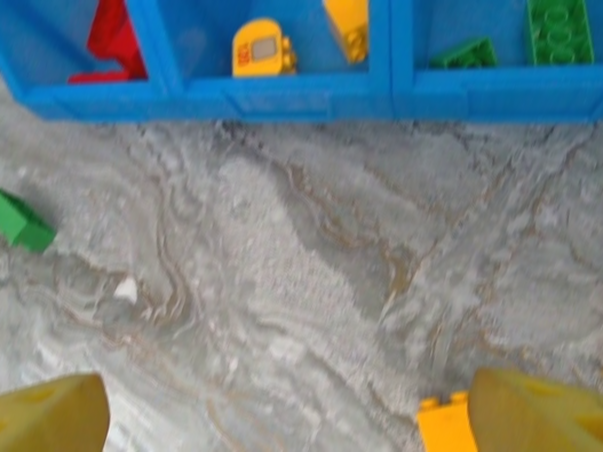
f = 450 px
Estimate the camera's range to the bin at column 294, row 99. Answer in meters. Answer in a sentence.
By my estimate, the bin at column 294, row 99 is 0.290m from the camera.

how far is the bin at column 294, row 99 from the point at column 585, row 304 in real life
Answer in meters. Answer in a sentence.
The actual distance between the point at column 585, row 304 and the bin at column 294, row 99 is close to 0.208m.

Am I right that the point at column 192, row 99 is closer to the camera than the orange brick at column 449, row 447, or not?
no

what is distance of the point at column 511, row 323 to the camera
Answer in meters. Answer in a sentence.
The distance from the camera to the point at column 511, row 323 is 0.256m.

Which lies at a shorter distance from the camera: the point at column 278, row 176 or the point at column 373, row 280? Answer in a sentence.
Depth-wise, of the point at column 278, row 176 and the point at column 373, row 280, the nearer is the point at column 373, row 280.

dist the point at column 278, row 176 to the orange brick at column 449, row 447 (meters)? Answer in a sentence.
Going straight from the point at column 278, row 176 to the orange brick at column 449, row 447 covers 0.202m.

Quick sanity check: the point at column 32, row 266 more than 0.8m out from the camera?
no

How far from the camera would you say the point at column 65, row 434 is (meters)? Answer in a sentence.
The point at column 65, row 434 appears at a camera distance of 0.077m.

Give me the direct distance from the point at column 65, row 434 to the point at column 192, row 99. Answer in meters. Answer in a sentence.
A straight line from the point at column 65, row 434 to the point at column 192, row 99 would be 0.265m long.

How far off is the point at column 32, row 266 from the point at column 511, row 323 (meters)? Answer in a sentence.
The point at column 511, row 323 and the point at column 32, row 266 are 0.361m apart.

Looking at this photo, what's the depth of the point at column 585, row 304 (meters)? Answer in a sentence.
Relative to the camera, the point at column 585, row 304 sits at a depth of 0.249m.

